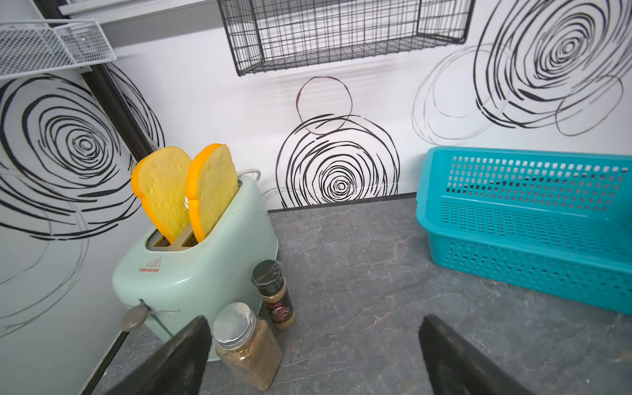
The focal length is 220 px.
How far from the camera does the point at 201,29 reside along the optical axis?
1.364ft

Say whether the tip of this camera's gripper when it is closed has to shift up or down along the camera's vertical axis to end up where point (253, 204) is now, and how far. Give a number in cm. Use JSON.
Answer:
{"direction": "up", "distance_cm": 4.3}

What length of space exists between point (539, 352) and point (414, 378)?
158 millimetres

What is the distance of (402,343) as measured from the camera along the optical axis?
30.2cm

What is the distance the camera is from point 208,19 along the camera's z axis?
407 mm

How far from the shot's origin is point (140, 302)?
0.233m

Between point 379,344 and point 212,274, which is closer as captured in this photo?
point 212,274

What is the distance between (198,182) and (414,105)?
46.0 centimetres

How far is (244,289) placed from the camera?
0.302m

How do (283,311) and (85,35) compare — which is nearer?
(283,311)

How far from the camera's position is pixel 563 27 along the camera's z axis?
0.411 meters

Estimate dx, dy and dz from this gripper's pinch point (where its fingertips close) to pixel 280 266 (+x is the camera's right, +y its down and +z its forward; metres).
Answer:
(-0.045, 0.034, 0.204)

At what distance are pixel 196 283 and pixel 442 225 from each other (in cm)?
44.1

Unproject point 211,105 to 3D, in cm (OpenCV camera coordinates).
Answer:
(-22.7, -19.6, 48.9)

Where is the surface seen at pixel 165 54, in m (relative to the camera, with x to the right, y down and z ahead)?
(-0.295, -0.270, 0.437)

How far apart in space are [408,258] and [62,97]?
65.8 cm

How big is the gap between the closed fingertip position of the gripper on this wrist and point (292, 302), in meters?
0.301

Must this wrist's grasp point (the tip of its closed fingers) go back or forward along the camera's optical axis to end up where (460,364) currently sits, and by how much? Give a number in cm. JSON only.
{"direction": "back", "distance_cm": 2.6}

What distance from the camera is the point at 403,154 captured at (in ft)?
1.786

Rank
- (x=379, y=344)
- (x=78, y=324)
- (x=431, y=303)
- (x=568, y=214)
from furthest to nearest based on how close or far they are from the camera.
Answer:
1. (x=568, y=214)
2. (x=78, y=324)
3. (x=431, y=303)
4. (x=379, y=344)

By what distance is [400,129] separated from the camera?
0.516m

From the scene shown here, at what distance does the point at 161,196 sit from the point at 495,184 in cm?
59.9

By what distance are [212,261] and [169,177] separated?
0.446 feet

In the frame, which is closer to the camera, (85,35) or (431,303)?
(431,303)

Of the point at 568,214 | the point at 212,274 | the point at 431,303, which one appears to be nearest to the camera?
the point at 212,274

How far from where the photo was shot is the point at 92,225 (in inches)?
15.71

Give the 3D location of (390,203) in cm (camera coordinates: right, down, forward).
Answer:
(18.3, 0.9, 52.8)
